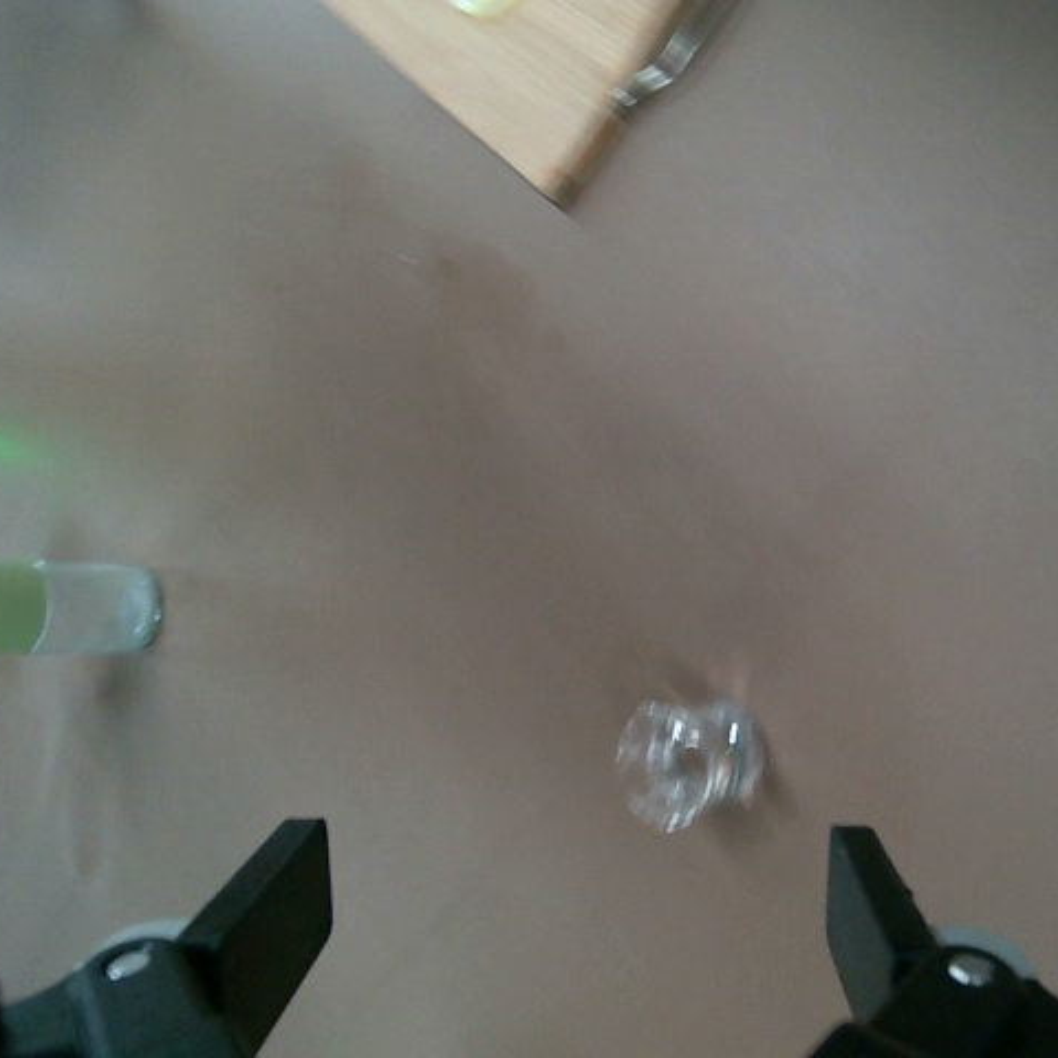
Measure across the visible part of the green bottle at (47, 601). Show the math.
Real size ~ 6.7 cm
Endpoints: (47, 563), (47, 653)
Apparent size = 653 - 563 = 90 px
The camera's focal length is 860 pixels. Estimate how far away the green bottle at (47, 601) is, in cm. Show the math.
Depth = focal length * real size / apparent size = 860 * 6.7 / 90 = 64.0 cm
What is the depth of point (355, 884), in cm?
54.1
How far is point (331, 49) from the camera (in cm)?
62.5
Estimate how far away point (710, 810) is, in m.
0.415
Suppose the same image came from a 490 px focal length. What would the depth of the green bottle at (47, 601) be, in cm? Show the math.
Depth = focal length * real size / apparent size = 490 * 6.7 / 90 = 36.5 cm
